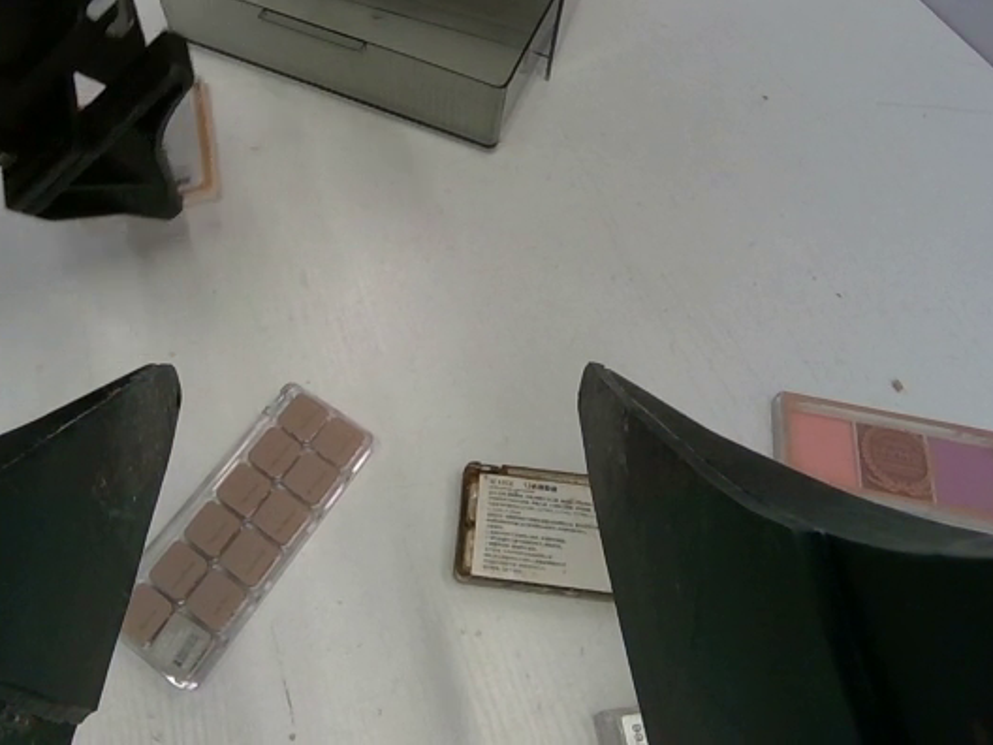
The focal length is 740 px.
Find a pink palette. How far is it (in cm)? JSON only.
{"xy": [894, 459], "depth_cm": 34.1}
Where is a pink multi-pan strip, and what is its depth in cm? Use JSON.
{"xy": [249, 529], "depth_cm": 31.9}
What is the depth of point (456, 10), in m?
0.494
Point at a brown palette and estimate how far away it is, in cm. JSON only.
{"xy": [536, 529], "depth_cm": 32.0}
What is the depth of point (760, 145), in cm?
45.6
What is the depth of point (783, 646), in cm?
7.1
